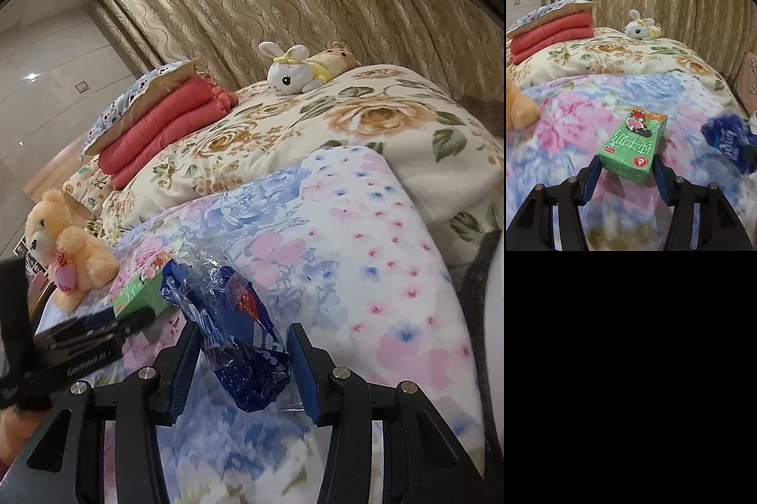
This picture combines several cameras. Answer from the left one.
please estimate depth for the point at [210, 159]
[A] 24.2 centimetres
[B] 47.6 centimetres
[B] 47.6 centimetres
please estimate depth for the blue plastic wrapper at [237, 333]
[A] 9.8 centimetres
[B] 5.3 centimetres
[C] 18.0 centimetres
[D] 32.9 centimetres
[A] 9.8 centimetres
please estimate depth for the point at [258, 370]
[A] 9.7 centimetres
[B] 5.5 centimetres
[A] 9.7 centimetres
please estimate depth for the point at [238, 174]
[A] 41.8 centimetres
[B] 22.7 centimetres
[A] 41.8 centimetres
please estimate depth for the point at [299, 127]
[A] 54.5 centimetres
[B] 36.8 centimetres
[B] 36.8 centimetres
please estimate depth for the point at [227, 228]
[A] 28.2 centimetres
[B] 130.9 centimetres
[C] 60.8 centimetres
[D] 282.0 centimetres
[A] 28.2 centimetres
